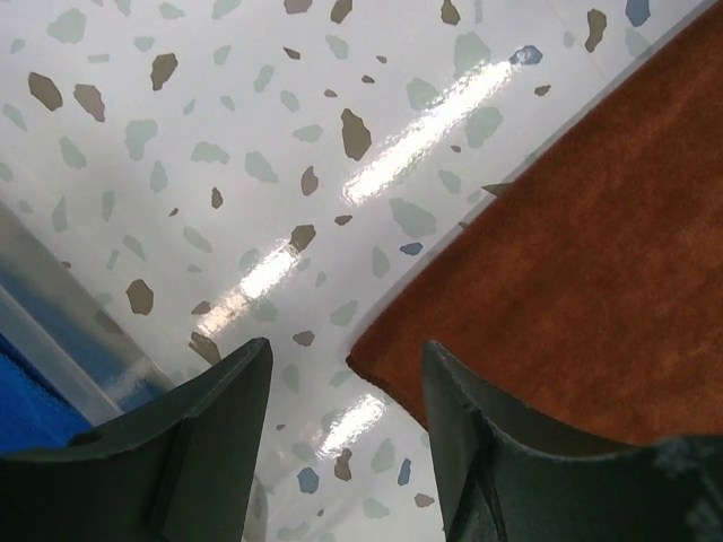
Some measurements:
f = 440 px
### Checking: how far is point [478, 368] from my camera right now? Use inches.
9.0 inches

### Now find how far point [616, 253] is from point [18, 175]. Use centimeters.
30.7 centimeters

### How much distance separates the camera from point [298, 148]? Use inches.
8.7 inches

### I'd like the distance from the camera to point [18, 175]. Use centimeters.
22.4 centimeters

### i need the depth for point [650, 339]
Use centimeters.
22.5 centimeters

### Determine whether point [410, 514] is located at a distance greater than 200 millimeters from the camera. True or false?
True

